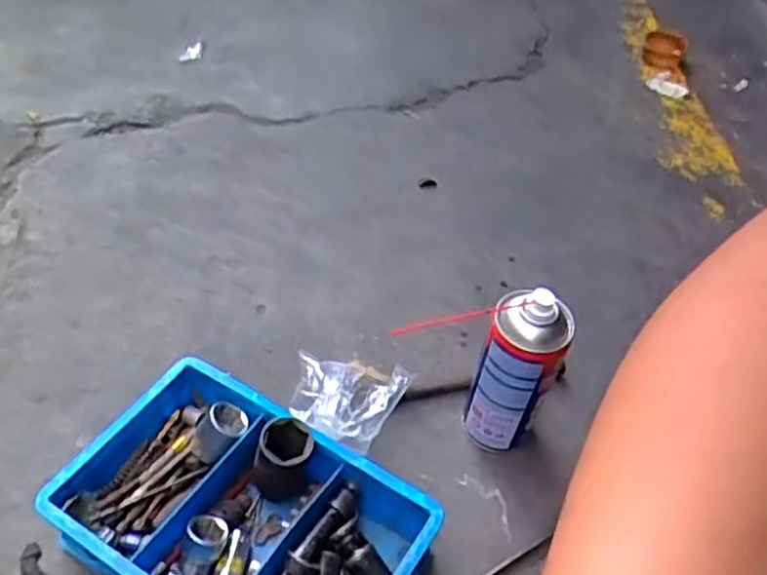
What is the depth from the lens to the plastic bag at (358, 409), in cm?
66.6
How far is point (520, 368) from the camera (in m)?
0.564
